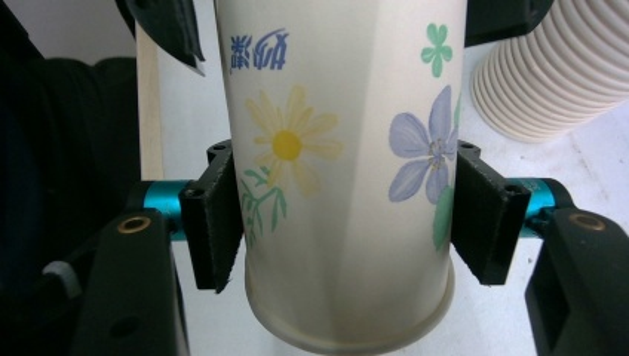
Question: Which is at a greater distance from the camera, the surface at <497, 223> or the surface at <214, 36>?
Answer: surface at <214, 36>

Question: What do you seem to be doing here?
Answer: You seem to be gripping a flower-patterned paper cup to move it.

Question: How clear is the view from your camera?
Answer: Fairly clear, slightly soft

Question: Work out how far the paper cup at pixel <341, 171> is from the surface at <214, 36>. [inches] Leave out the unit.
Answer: 7.3

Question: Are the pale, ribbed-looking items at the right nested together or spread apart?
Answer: Nested

